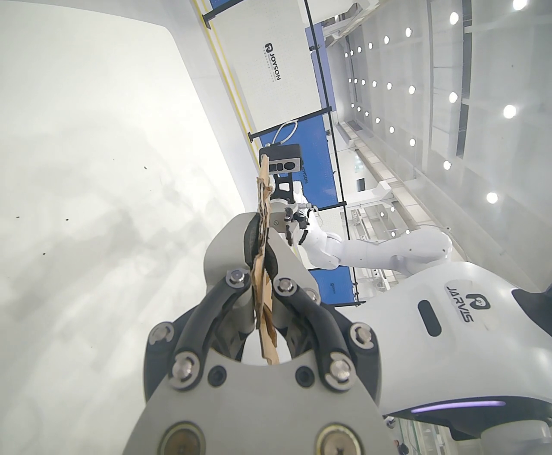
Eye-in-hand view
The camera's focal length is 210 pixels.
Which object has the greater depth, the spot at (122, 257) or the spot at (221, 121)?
The spot at (221, 121)
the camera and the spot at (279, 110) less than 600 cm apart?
Yes
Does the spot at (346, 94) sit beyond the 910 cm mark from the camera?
No
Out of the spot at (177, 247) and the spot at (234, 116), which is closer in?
The spot at (177, 247)
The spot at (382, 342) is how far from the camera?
37 cm
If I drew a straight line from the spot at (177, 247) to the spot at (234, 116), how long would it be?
288 cm
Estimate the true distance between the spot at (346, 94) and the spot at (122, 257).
870 cm
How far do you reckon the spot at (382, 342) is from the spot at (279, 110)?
298 cm
